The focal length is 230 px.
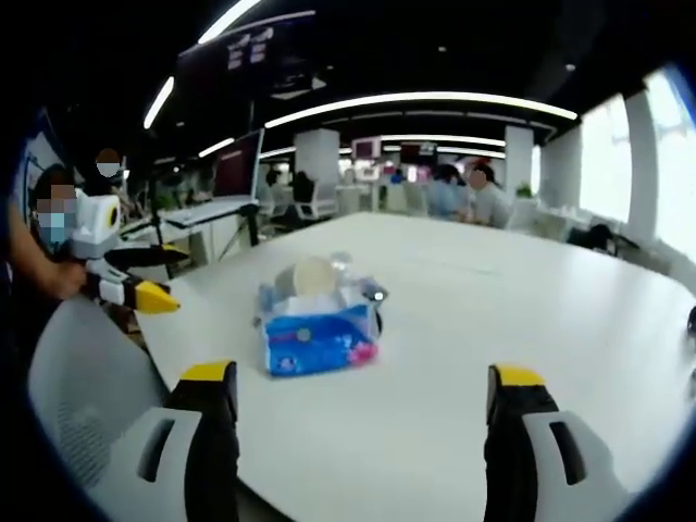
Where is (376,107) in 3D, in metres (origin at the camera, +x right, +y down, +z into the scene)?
(0.442, -3.774, 4.597)

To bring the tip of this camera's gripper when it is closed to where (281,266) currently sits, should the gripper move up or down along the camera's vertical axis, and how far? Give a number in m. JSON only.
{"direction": "up", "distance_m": 0.049}

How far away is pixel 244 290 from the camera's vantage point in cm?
43.0

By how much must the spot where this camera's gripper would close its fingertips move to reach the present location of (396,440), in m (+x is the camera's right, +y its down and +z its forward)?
(0.023, 0.104, 0.034)

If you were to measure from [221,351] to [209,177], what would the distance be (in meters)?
6.263

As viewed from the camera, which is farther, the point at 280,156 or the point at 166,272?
the point at 280,156

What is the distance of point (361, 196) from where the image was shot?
3.903 metres

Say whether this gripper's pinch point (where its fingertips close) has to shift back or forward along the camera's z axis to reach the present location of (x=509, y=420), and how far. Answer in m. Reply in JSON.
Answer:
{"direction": "back", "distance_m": 0.074}

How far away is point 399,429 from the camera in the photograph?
17.4 centimetres

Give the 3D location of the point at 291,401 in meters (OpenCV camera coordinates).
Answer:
(-0.069, 0.143, 0.203)

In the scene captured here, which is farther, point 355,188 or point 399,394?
point 355,188

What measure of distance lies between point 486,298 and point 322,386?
1.101 feet

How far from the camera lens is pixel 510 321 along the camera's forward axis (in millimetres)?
317

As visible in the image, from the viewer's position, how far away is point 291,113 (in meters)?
4.200

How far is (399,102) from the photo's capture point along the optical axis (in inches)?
168.72

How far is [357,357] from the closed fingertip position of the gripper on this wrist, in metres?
0.138

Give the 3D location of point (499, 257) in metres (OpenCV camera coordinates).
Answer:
(0.424, -0.022, 0.601)

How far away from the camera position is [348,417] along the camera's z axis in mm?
189

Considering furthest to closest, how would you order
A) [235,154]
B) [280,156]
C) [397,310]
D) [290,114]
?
[280,156] → [290,114] → [235,154] → [397,310]

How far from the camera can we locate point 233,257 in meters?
0.625

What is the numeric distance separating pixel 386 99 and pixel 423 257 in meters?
4.188

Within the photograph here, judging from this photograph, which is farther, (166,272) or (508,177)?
(508,177)

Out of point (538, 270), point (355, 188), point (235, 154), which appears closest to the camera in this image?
point (538, 270)

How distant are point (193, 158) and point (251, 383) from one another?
20.848 ft

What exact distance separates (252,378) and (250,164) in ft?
2.133

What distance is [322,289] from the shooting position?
13.05 inches

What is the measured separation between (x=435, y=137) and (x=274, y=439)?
20.631 ft
